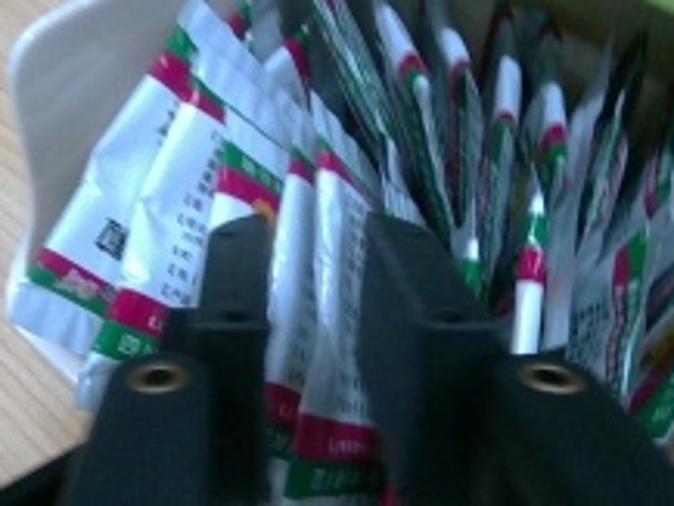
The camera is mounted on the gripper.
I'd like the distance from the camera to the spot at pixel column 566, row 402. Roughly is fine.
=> Somewhere near 7 cm.
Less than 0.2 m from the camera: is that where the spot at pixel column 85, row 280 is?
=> Yes
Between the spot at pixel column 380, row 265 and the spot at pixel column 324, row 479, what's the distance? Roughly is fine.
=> About 4 cm apart.
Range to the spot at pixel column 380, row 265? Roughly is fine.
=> 9 cm, roughly.
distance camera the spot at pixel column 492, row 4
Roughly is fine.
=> About 19 cm.
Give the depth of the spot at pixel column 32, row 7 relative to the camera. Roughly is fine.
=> Around 30 cm.
